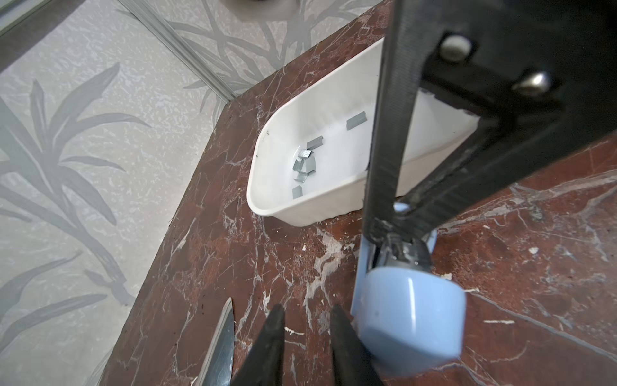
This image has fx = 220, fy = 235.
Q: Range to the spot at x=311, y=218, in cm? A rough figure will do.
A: about 24 cm
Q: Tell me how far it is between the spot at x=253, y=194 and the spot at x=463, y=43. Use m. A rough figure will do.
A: about 0.23 m
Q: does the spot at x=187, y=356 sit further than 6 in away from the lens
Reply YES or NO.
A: YES
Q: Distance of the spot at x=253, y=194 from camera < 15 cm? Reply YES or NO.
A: NO
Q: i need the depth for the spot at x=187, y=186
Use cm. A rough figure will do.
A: about 61 cm
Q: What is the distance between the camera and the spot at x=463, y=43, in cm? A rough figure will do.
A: about 5 cm
